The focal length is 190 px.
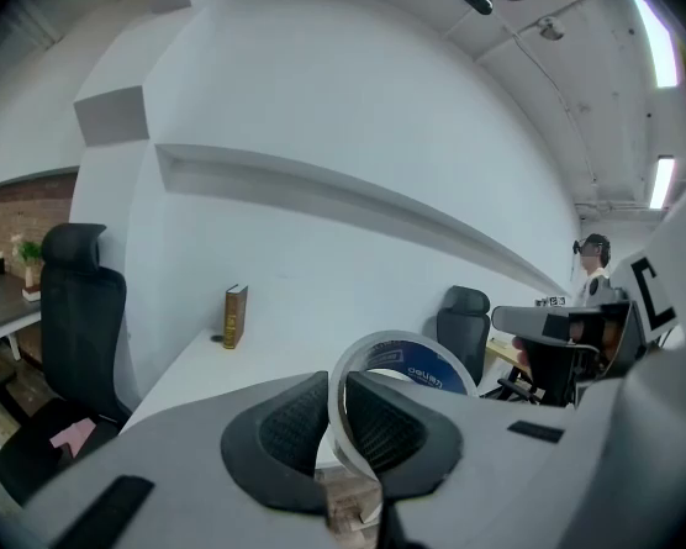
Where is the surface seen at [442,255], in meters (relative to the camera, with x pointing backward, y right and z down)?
(-1.043, 0.594, -0.113)

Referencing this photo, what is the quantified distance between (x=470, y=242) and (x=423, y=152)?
70.2 cm

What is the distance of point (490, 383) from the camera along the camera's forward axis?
1.602 meters

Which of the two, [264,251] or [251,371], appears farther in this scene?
[264,251]

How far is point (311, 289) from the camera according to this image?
32.49 inches

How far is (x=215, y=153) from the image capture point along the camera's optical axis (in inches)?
21.27

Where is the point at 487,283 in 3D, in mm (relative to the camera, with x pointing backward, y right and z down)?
(-1239, 1118, 60)

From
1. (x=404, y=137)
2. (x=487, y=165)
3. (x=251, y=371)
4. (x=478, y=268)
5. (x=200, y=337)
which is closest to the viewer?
(x=251, y=371)

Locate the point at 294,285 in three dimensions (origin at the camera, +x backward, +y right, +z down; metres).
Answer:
(-0.799, -0.214, 0.049)

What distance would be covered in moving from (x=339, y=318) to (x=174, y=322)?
778 mm

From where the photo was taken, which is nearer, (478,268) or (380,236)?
(380,236)

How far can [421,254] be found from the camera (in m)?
0.992

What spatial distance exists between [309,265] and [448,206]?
2.388 ft

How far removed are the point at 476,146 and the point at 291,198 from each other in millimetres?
1118

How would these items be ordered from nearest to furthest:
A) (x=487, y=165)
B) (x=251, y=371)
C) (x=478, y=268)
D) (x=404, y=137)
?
(x=251, y=371)
(x=404, y=137)
(x=487, y=165)
(x=478, y=268)

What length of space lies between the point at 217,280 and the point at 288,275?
30.4 centimetres

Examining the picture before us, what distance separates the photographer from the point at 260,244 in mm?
732

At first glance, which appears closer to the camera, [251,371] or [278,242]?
[251,371]

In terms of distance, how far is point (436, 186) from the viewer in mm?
784

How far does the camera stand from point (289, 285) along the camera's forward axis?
0.791 meters

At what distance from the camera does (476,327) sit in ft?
3.455

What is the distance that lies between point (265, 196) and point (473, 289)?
1.319m

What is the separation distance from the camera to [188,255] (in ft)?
2.088
